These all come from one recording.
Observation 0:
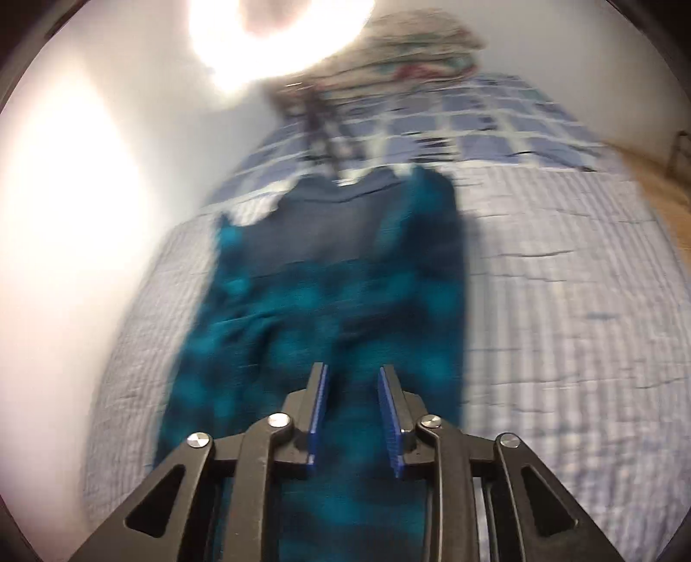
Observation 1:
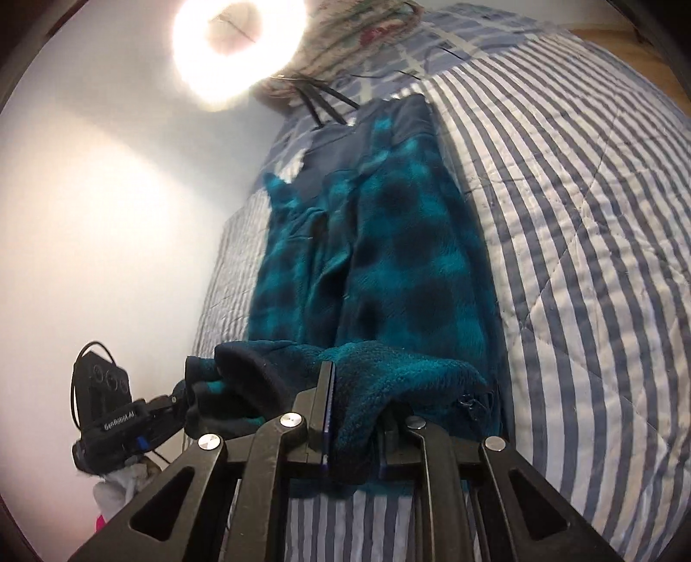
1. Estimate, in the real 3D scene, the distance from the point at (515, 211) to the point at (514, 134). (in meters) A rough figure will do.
0.11 metres
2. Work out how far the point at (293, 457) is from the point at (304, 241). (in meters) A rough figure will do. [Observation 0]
0.28 metres
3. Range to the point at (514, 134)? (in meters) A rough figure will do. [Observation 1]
0.20 metres
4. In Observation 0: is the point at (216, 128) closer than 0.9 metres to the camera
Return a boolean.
true
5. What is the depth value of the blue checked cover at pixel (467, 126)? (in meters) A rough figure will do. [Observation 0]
0.44 metres
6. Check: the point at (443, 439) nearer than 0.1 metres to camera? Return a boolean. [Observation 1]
true
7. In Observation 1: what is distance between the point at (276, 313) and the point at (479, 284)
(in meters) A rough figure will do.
0.21 metres
